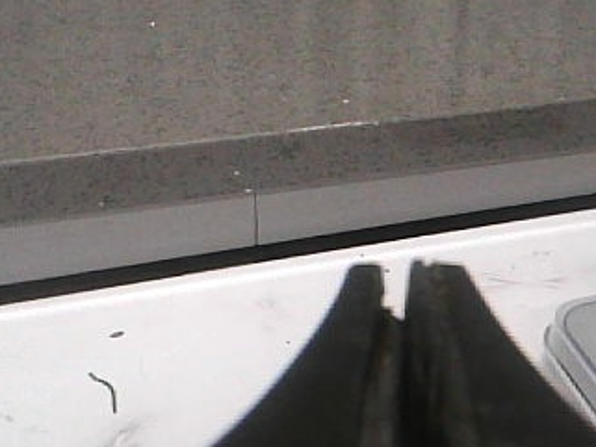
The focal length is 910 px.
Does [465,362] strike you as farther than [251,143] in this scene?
No

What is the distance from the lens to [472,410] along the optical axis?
8.4cm

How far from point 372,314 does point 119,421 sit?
1.352ft

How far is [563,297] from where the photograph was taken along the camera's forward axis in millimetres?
566

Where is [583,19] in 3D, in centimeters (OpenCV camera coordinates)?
(23.0, -16.4, 70.3)

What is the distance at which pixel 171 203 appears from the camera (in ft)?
1.869

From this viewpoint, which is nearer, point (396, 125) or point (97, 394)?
point (97, 394)

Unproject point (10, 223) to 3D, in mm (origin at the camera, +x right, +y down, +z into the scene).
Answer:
(-164, -2, 555)

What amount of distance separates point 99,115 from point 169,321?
0.437 ft

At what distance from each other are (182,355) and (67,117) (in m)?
0.162

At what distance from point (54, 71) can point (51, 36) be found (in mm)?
66

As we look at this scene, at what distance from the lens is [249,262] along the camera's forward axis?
613 mm

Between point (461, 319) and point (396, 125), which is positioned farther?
point (396, 125)

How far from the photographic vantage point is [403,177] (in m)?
0.600

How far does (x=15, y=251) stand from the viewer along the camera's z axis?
0.573 meters

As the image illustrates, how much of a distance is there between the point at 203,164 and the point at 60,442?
16.9 cm

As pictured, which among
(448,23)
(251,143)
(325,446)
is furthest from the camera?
(448,23)

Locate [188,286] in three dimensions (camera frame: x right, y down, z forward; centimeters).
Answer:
(-6.7, 3.8, 59.1)

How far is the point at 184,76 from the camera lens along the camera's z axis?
62.4 cm

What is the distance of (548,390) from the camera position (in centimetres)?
8.7

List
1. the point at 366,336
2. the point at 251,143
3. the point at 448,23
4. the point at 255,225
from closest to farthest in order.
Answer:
the point at 366,336, the point at 251,143, the point at 255,225, the point at 448,23

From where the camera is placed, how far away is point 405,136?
574mm
